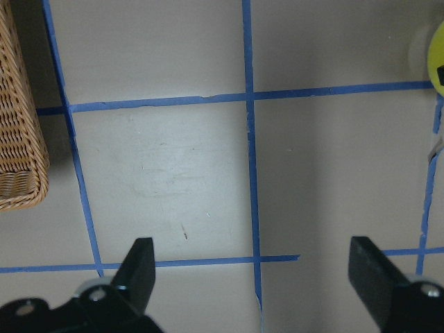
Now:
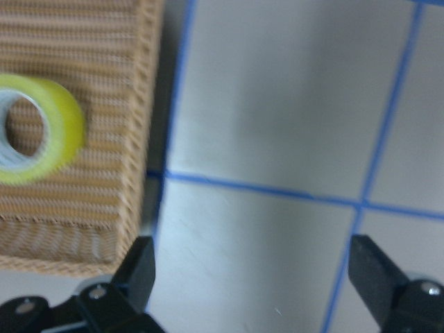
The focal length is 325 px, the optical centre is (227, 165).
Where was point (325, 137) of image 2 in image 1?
[199, 39]
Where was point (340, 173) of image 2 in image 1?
[224, 71]
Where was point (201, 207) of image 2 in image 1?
[110, 133]
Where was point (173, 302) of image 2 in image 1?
[115, 225]
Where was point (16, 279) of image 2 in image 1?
out of view
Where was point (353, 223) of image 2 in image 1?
[250, 116]
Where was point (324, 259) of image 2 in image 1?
[234, 157]
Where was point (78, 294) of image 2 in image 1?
on the gripper
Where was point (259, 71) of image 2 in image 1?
out of view
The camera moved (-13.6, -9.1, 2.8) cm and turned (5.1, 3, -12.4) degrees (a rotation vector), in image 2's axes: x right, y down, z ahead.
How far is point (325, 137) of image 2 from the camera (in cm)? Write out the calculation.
Match in image 1: (199, 39)
Lens distortion: small
Without the rotation = (199, 39) rotated by (-5.1, -3, 12.4) degrees = (207, 66)
Disparity in x = 207 − 325 = -118 px
Pixels from centre = 207 − 227 = -20 px
Depth = (focal length × move right − pixels from centre × move ahead) / disparity = (325 × (-13.6) − (-20) × 2.8) / (-118) = (-4420 − (-56)) / (-118) = -4364 / (-118) = 37.0 cm
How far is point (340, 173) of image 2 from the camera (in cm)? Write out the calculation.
Match in image 1: (224, 71)
Lens distortion: small
Without the rotation = (224, 71) rotated by (-5.1, -3, 12.4) degrees = (224, 101)
Disparity in x = 224 − 340 = -116 px
Pixels from centre = 224 − 227 = -3 px
Depth = (focal length × move right − pixels from centre × move ahead) / disparity = (325 × (-13.6) − (-3) × 2.8) / (-116) = (-4420 − (-8.4)) / (-116) = -4411.6 / (-116) = 38.0 cm
